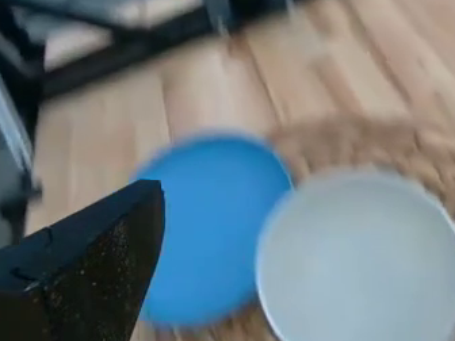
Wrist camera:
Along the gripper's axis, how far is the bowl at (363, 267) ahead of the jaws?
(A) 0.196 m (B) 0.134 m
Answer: (A)
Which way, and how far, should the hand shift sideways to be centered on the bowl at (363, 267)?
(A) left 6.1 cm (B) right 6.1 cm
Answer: (B)
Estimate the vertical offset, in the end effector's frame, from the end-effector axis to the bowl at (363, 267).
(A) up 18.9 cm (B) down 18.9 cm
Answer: (B)
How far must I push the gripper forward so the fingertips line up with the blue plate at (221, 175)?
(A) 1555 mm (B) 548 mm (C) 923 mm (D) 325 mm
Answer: (D)
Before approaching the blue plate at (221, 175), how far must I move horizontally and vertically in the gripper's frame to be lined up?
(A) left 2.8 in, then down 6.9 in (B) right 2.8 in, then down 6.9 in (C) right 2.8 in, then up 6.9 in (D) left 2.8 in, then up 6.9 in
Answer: (A)
